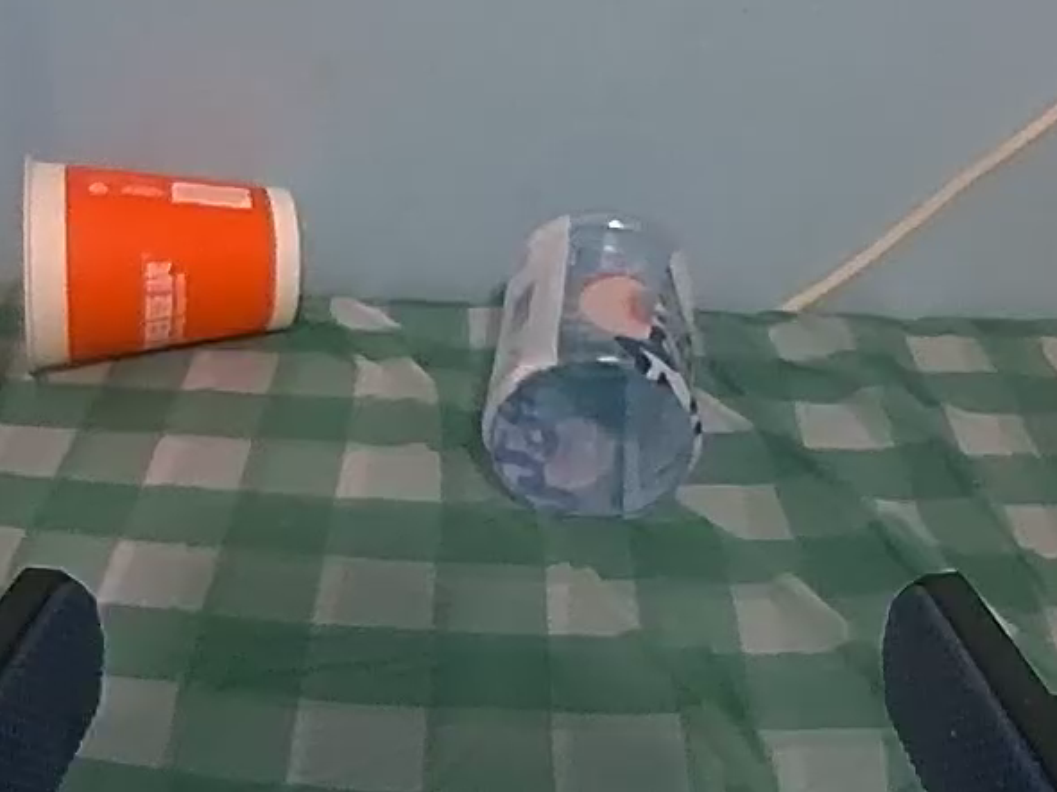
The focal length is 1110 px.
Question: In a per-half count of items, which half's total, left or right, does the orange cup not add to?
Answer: right

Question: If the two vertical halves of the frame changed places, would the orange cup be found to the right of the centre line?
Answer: yes

